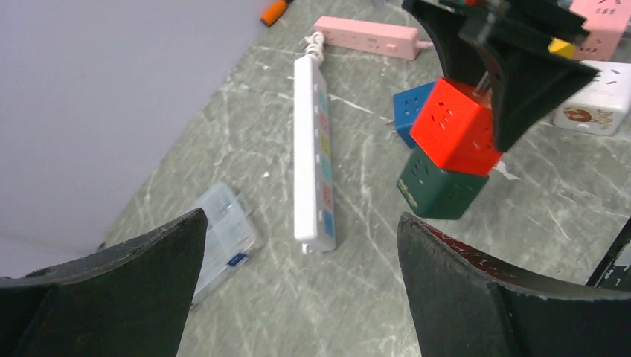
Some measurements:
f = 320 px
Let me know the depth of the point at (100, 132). That's 59.5 centimetres.
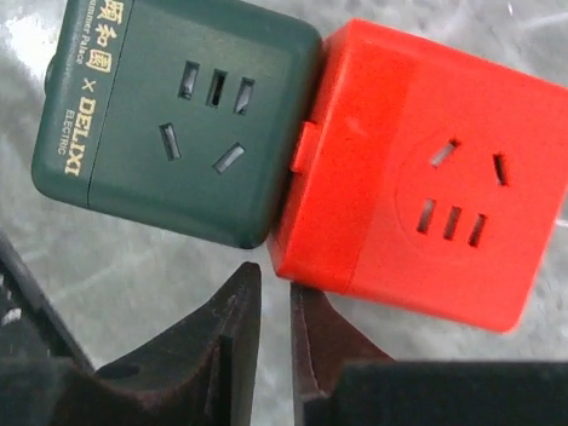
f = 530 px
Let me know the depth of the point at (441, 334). That's 18.4 centimetres.
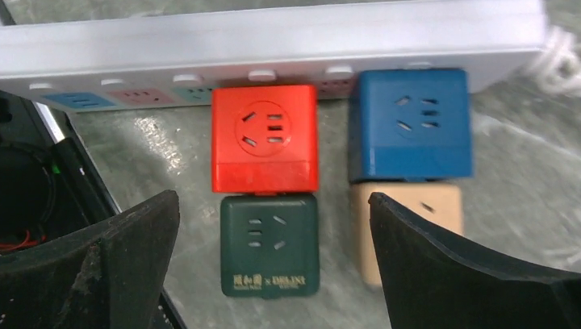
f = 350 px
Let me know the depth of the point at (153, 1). That's 25.9 centimetres.
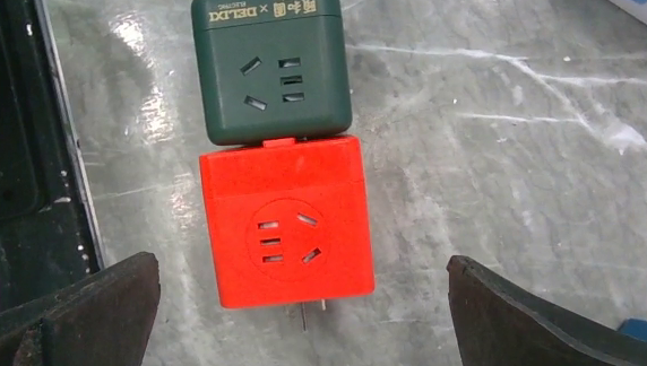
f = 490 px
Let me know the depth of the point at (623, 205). That's 23.7 centimetres.
